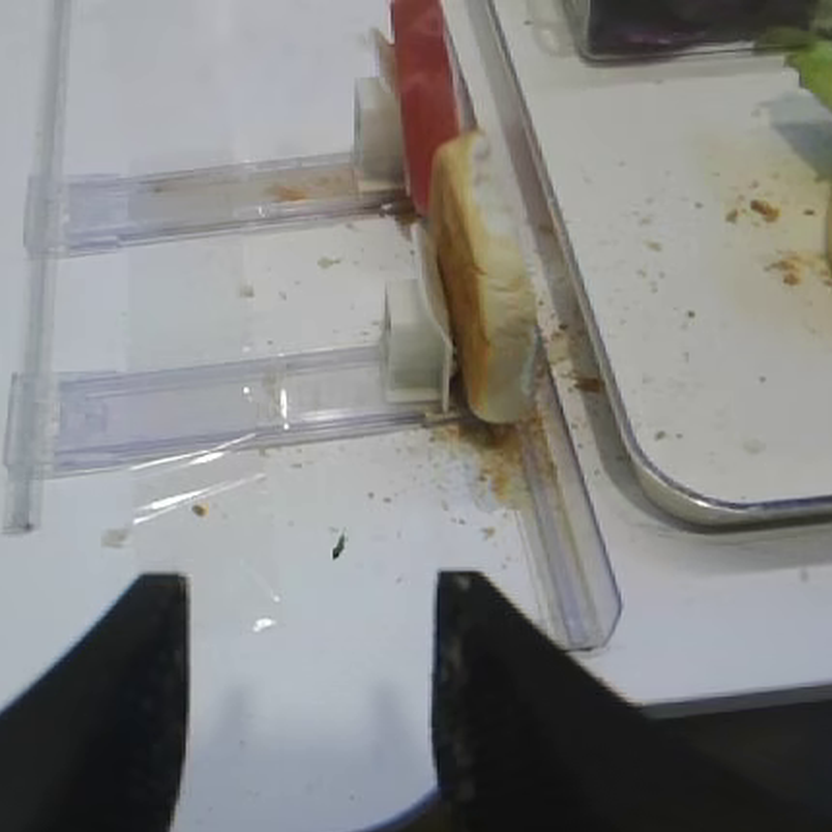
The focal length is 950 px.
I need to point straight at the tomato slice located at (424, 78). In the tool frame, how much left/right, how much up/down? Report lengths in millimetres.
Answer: Right by 42 millimetres and up by 60 millimetres.
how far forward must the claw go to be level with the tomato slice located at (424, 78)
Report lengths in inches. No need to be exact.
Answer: 9 inches.
